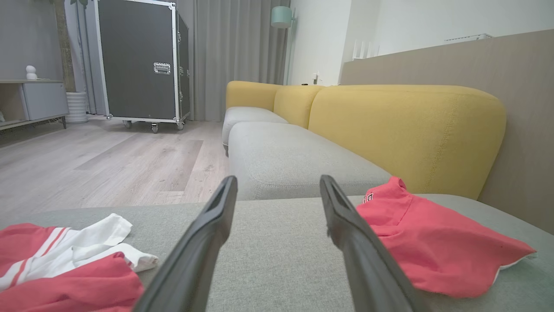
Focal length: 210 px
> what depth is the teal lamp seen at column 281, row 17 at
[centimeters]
It's roughly 274.1 centimeters from the lens.
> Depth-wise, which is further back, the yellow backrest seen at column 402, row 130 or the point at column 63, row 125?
The point at column 63, row 125 is the farther one.
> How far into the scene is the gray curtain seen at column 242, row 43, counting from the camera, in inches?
Roughly 126.0 inches from the viewpoint.
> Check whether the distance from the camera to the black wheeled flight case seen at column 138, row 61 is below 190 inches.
yes
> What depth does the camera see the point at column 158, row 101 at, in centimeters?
Close to 222.3 centimeters.
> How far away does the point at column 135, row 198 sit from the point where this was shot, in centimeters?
Its depth is about 105.8 centimeters.
